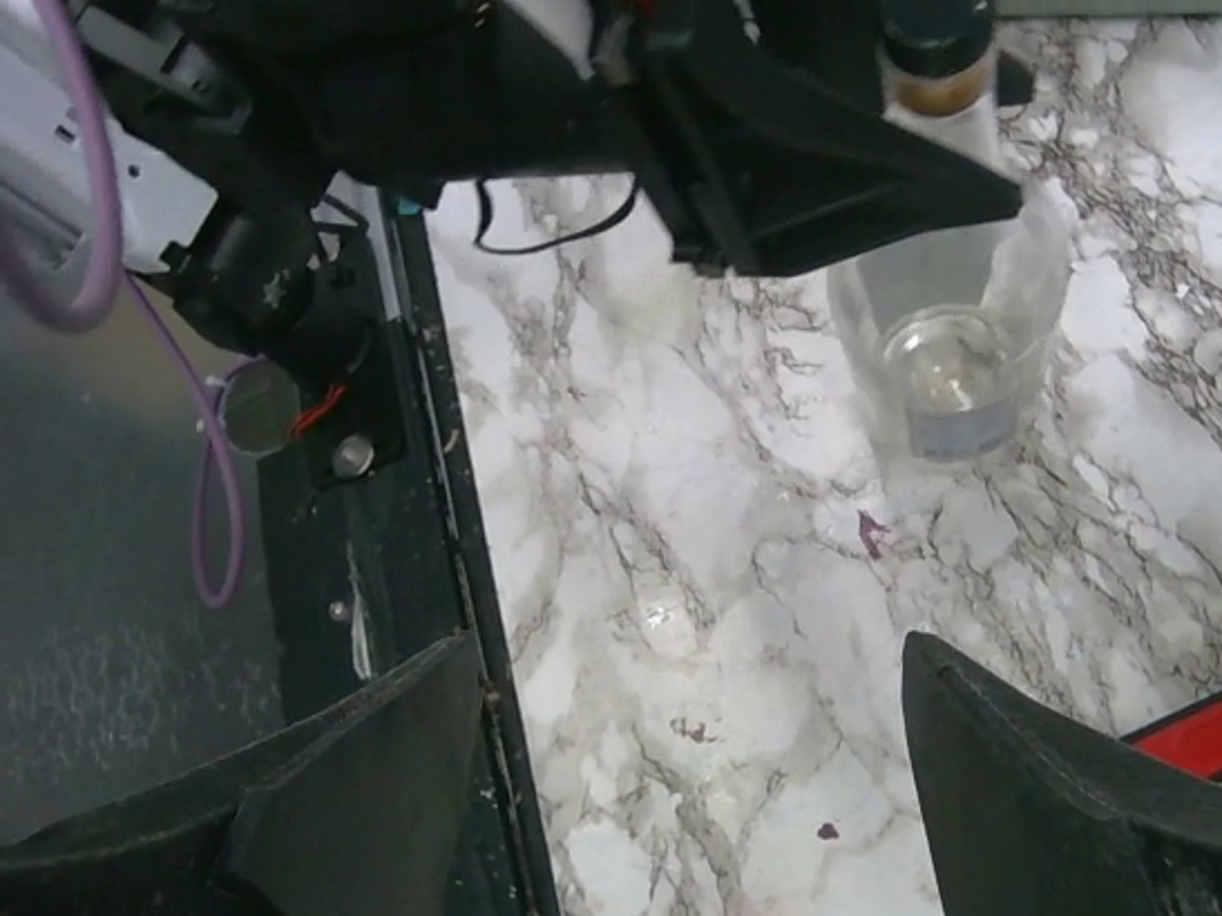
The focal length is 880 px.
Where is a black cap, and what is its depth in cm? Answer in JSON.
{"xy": [934, 39], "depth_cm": 21.1}
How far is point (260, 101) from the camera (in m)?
0.265
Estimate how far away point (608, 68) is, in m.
0.197
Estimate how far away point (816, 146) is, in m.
0.219
